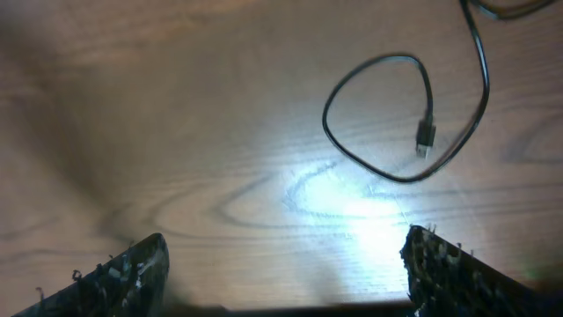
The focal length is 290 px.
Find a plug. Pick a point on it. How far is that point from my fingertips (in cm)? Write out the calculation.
Where the fingertips would meet: at (278, 262), depth ≈ 9.5 cm
Plug: at (427, 128), depth ≈ 28.5 cm
Ahead = object depth - fingertip depth = 28.5 - 9.5 = 19.0 cm
Right of the fingertips ≈ 14.9 cm
Down from the fingertips ≈ -6.4 cm
Distance = sqrt(ahead^2 + right^2 + down^2) = sqrt(19.0^2 + 14.9^2 + (-6.4)^2) = 25.0 cm
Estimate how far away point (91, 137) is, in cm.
38.5
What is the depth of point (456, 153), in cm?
28.4
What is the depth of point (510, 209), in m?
0.290
